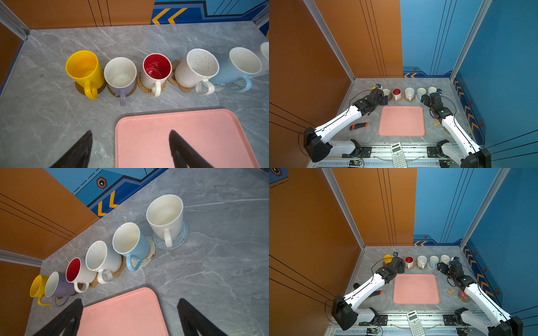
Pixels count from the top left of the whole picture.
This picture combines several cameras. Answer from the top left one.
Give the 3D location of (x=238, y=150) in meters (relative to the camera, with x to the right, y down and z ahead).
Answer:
(0.307, 0.182, 0.271)

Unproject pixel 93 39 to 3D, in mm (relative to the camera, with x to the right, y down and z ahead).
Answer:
(-167, -180, 422)

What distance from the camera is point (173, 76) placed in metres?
0.35

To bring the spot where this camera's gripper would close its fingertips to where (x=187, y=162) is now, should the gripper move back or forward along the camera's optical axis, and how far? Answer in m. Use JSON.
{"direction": "back", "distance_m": 0.028}

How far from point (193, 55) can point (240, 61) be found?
0.15m

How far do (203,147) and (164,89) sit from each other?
18.8cm

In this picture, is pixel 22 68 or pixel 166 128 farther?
pixel 22 68

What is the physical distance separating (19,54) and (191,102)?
682mm

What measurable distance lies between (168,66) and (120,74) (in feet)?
0.53

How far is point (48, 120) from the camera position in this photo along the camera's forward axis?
11.50 inches

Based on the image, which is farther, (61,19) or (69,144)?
(61,19)

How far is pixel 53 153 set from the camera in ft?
0.86

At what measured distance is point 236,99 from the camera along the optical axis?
0.33 meters

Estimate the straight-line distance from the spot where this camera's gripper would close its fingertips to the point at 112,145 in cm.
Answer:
22.0

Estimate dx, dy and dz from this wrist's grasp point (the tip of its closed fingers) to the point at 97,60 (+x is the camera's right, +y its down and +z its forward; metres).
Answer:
(-0.087, -0.105, 0.153)

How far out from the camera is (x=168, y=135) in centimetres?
28.2

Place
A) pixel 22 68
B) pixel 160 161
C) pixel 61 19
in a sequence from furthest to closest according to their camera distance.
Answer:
1. pixel 61 19
2. pixel 22 68
3. pixel 160 161

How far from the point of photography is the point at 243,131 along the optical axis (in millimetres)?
280

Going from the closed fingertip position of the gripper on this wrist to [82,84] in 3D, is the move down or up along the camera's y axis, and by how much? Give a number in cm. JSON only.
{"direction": "up", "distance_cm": 4.7}

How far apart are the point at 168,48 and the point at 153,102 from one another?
0.791 feet

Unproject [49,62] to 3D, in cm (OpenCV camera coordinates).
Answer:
(-32.2, -7.4, 37.1)

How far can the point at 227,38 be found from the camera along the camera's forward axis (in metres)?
0.45

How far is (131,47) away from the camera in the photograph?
41.0 centimetres

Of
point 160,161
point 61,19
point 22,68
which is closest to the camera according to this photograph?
point 160,161

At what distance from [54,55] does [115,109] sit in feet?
1.08

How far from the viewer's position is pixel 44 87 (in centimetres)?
33.1

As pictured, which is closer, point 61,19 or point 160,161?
point 160,161
